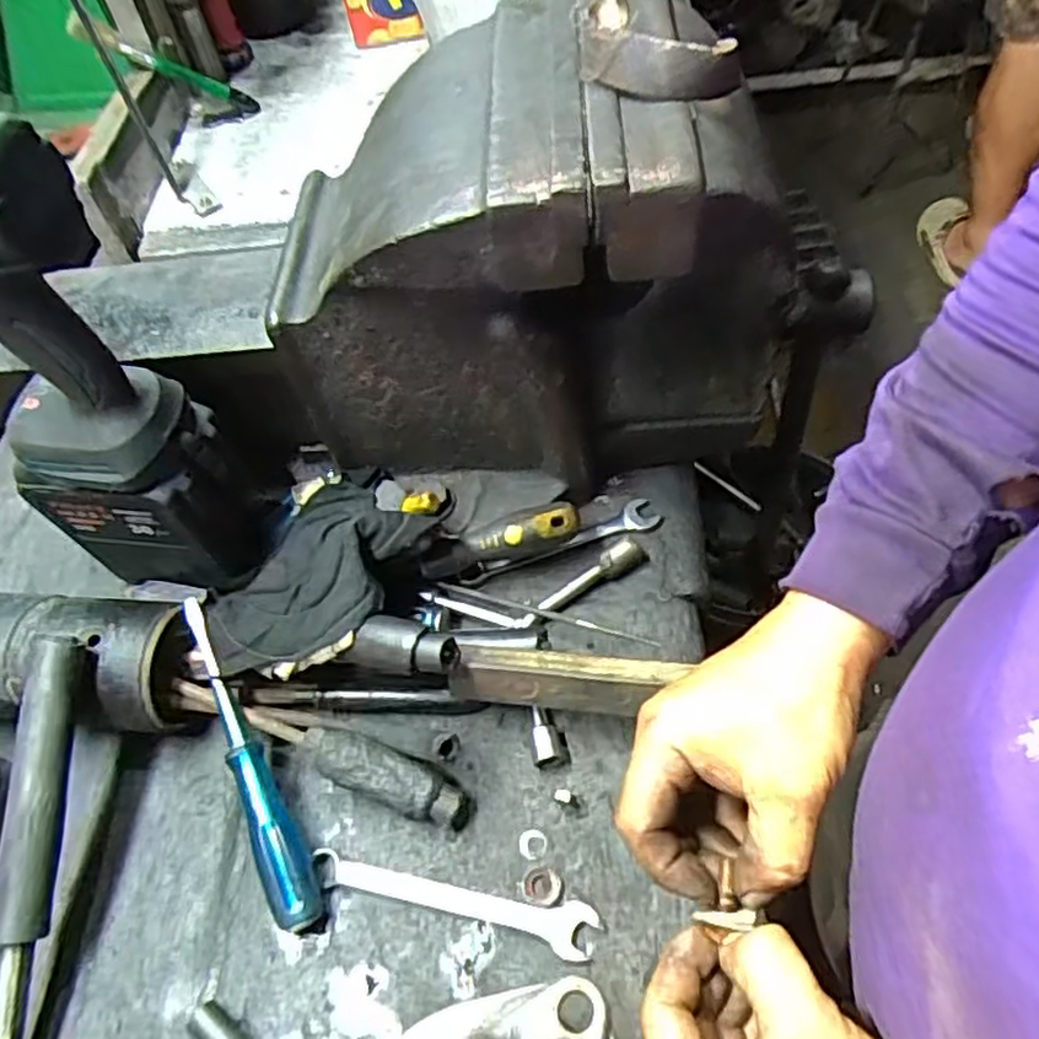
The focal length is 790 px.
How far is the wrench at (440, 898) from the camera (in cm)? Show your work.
Edge pixels: (314, 851), (581, 931)
Physical span across the line of sight ≈ 15.6 cm
Span in pixels = √((581 - 314)² + (931 - 851)²) = 279 px
Depth = focal length × physical span / span in pixels = 790 × 15.6 / 279 = 44.2 cm
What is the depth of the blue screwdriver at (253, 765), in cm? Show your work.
Edge pixels: (198, 601), (298, 936)
Physical span across the line of sight ≈ 20.7 cm
Span in pixels = √((298 - 198)² + (936 - 601)²) = 350 px
Depth = focal length × physical span / span in pixels = 790 × 20.7 / 350 = 46.7 cm
